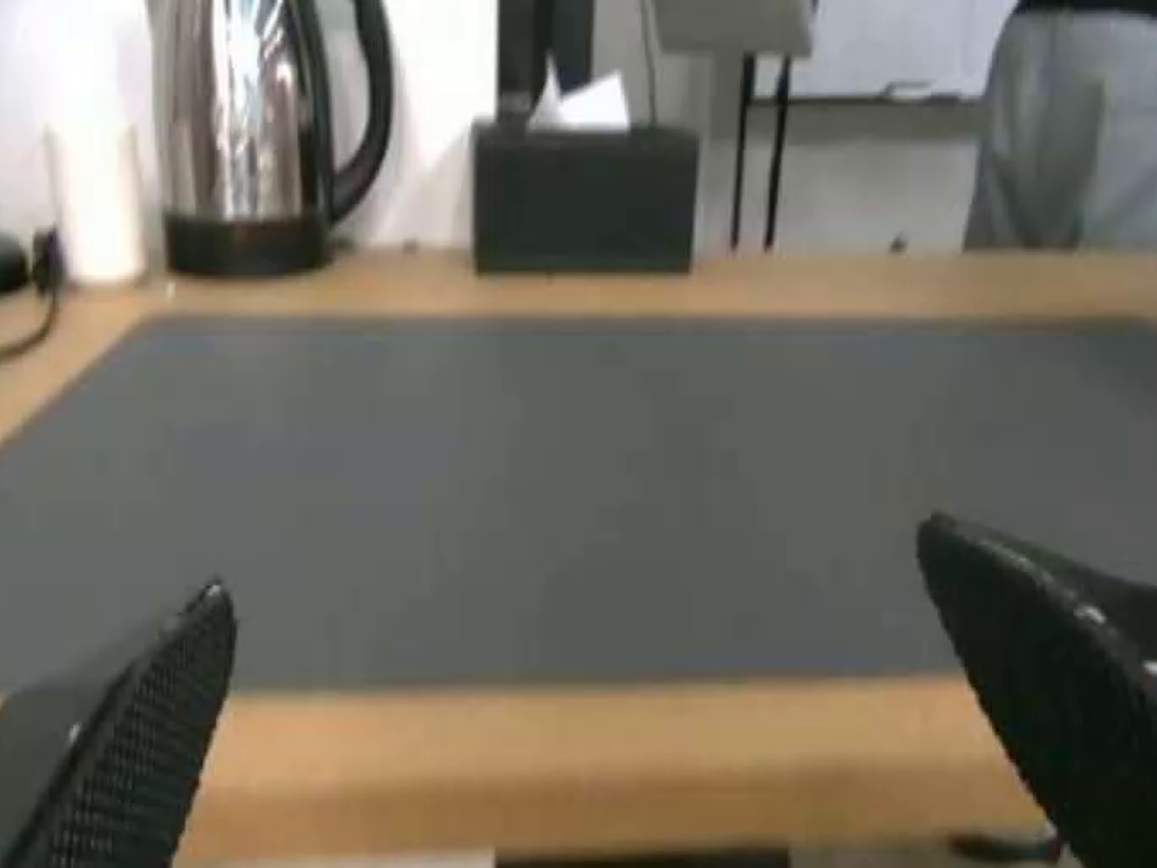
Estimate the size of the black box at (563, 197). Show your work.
Physical span: about 19.8 cm
Edge pixels: (473, 197), (695, 197)
Apparent span = 695 - 473 = 222 px
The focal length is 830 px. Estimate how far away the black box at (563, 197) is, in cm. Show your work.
Depth = focal length * physical span / apparent span = 830 * 19.8 / 222 = 74.0 cm
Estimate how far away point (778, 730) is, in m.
0.243
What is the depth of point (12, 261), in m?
0.665
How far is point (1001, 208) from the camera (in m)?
1.122
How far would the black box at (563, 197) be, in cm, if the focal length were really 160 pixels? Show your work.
Depth = focal length * physical span / apparent span = 160 * 19.8 / 222 = 14.3 cm
